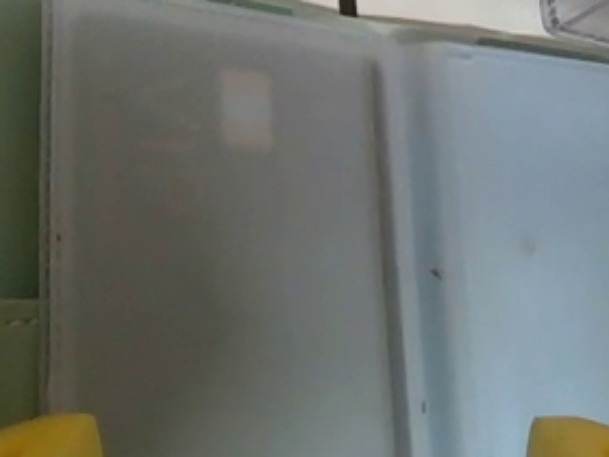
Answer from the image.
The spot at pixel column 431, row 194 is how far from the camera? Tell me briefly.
Somewhere near 141 mm.
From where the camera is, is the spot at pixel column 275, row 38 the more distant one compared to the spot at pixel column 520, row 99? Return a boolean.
false
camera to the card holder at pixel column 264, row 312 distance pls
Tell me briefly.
About 120 mm from the camera.
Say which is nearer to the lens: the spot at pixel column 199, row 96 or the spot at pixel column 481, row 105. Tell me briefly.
Looks like the spot at pixel column 199, row 96.
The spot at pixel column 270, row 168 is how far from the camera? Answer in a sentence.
That's 124 mm.
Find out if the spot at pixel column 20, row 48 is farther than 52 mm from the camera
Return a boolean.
true
